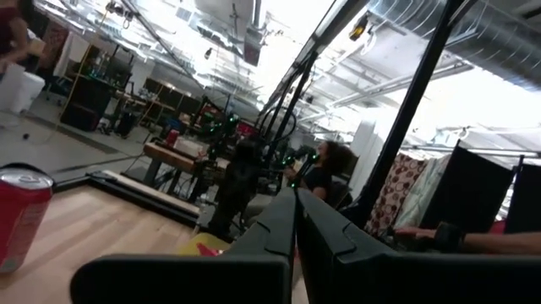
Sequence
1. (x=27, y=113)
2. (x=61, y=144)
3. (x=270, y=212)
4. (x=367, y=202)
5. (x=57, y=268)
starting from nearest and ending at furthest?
(x=270, y=212) → (x=57, y=268) → (x=367, y=202) → (x=61, y=144) → (x=27, y=113)

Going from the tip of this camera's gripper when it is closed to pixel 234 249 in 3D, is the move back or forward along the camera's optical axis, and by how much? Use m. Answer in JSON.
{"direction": "back", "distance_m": 0.049}

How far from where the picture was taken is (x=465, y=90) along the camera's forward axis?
337.9cm

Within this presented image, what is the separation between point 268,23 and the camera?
13.379ft

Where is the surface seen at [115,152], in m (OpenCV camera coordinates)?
(-2.573, -0.031, 4.466)

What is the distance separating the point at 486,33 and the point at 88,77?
574.3 cm

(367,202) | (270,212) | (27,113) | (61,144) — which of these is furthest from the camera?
(27,113)

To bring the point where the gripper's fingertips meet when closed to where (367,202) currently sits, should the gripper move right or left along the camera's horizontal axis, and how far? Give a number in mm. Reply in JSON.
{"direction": "right", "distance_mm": 260}

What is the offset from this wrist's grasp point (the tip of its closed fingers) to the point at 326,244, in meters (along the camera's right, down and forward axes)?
(0.003, 0.003, -0.044)

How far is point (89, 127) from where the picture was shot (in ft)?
16.33

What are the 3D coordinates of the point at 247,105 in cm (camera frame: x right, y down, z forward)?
(-49.6, -97.6, 544.2)

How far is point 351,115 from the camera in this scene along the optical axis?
540.1 cm

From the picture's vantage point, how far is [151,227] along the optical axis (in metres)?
0.64

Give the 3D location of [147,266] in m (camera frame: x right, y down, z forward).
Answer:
(-0.016, 0.014, 0.035)

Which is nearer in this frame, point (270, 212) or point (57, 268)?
point (270, 212)

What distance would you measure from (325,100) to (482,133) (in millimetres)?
2602

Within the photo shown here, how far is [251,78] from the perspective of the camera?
17.701ft

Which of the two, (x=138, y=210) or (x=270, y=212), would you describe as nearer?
(x=270, y=212)

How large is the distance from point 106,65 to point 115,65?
0.14 metres

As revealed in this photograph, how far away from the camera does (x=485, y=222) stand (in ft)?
6.60

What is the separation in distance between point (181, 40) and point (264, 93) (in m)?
1.89

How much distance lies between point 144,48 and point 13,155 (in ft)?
10.45

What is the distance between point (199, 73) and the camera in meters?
5.38

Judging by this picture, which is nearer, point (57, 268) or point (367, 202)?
point (57, 268)

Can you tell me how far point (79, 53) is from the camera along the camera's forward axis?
481.9 centimetres

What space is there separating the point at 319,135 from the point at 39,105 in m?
5.08

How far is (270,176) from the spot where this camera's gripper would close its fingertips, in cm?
53.3
